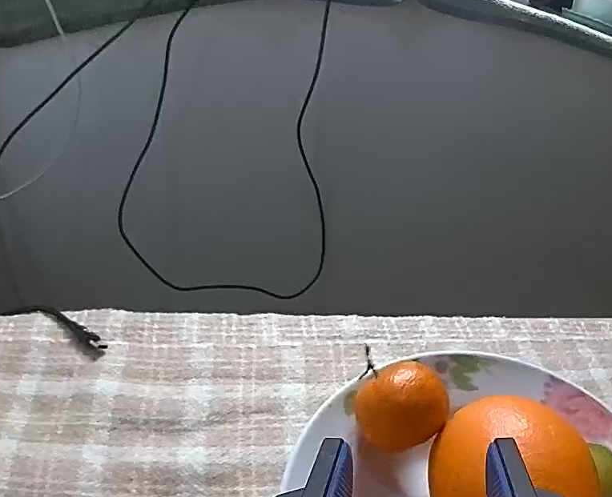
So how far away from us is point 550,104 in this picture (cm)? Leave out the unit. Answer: 49.4
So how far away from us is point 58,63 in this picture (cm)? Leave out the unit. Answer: 41.9
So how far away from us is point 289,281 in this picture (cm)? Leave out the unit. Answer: 60.0
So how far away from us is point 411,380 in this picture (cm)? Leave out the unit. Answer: 17.8
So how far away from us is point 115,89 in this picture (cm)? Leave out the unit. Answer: 44.2
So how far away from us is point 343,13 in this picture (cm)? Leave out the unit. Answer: 43.0
